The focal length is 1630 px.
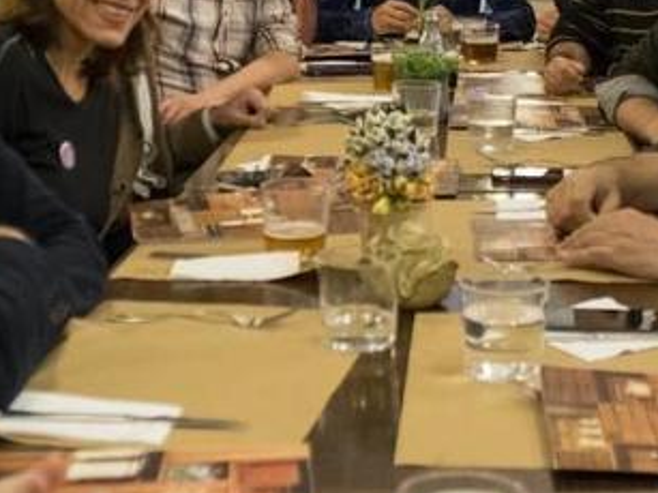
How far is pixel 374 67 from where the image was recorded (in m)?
4.56

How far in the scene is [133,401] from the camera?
5.79 ft

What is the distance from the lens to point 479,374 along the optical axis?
1.84 metres

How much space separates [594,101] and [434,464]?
2.83 metres

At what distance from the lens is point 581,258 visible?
7.70ft

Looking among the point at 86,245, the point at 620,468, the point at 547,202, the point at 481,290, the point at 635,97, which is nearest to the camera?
the point at 620,468

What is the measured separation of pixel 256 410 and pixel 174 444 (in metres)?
0.13

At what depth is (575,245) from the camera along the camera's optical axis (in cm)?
236

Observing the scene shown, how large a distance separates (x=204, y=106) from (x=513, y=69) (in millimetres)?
1546

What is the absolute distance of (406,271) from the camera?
6.91 feet

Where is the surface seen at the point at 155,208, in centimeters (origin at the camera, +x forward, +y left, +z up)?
(270, 29, 6)

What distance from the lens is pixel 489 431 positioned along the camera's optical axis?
5.48 ft

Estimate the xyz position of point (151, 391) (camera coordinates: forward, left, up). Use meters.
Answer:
(1.81, 0.19, -0.16)

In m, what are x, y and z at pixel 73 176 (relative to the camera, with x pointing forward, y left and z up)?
(2.90, 0.45, 0.12)

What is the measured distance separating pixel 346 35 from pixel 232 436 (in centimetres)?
444

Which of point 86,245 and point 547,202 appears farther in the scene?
point 547,202

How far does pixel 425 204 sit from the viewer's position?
2196 mm

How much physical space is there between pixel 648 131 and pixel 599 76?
1.18 meters

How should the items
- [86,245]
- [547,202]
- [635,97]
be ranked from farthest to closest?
[635,97], [547,202], [86,245]

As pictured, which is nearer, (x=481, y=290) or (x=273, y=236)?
(x=481, y=290)

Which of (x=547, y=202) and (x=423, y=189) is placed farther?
(x=547, y=202)

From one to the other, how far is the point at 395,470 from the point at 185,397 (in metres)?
0.32

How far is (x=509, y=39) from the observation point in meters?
5.98
